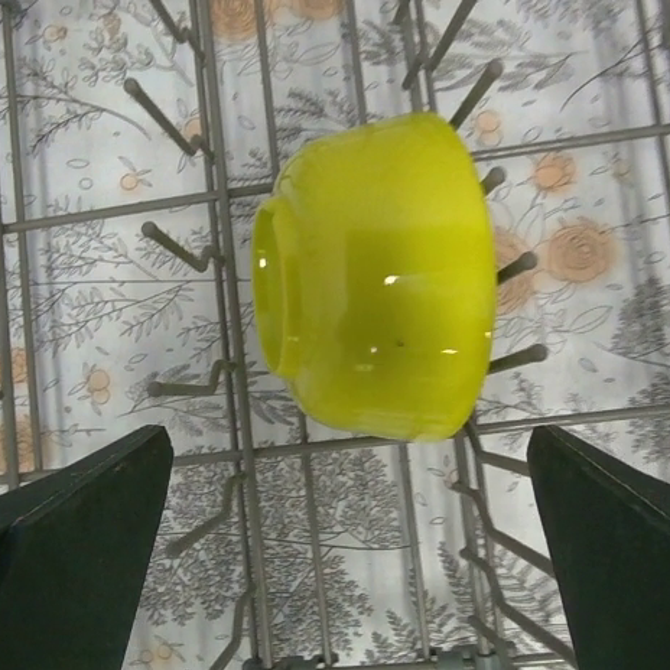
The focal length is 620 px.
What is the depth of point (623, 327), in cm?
27.6
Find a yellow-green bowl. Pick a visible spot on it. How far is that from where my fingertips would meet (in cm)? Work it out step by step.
Where the fingertips would meet: pixel (353, 431), depth ≈ 14.9 cm
Yellow-green bowl: pixel (374, 256), depth ≈ 16.7 cm
Forward = object depth − fingertip depth = 16.7 − 14.9 = 1.8 cm
Right of the fingertips ≈ 0.5 cm
Down from the fingertips ≈ -4.5 cm
Distance = √(forward² + right² + down²) = √(1.8² + 0.5² + (-4.5)²) = 4.9 cm
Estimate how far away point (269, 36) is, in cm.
30.0
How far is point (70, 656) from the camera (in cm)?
9.6
